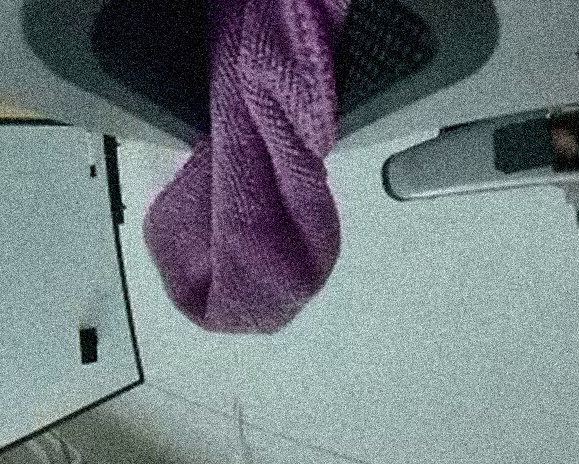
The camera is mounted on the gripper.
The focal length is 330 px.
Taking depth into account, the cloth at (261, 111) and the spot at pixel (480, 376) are 42.9 in apart.
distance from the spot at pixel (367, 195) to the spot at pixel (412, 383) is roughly 24.3 in
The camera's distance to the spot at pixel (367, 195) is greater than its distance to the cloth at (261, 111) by 36.6 in.
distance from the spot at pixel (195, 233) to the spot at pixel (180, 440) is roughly 82.5 in
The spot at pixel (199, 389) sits 59.2 in from the camera.
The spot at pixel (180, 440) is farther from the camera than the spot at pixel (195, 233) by 61.7 in.
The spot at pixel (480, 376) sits 34.9 in from the camera.
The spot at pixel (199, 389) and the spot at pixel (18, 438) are 37.8 in apart.
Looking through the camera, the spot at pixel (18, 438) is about 24.7 in away.
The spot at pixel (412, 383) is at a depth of 39.1 in.
